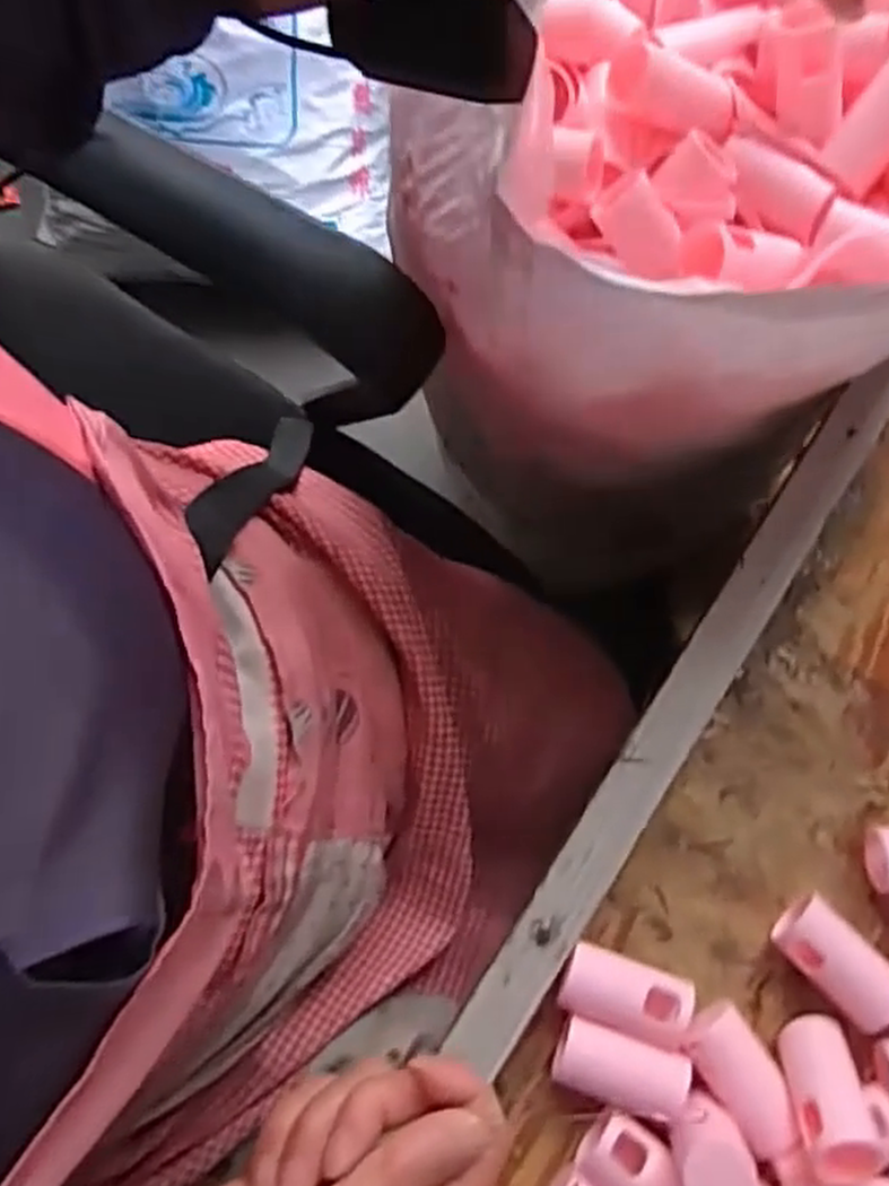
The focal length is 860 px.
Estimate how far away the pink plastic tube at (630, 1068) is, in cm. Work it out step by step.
Endpoints: (556, 1047), (688, 1096)
Actual span ≈ 6.7 cm
Span in pixels = sqrt((688 - 556)^2 + (1096 - 1047)^2) = 141 px
Distance from the camera = focal length * actual span / span in pixels = 860 * 6.7 / 141 = 40.9 cm
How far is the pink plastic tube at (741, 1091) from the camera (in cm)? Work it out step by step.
Endpoints: (697, 1014), (792, 1151)
Actual span ≈ 7.9 cm
Span in pixels = sqrt((792 - 697)^2 + (1151 - 1014)^2) = 167 px
Distance from the camera = focal length * actual span / span in pixels = 860 * 7.9 / 167 = 40.7 cm
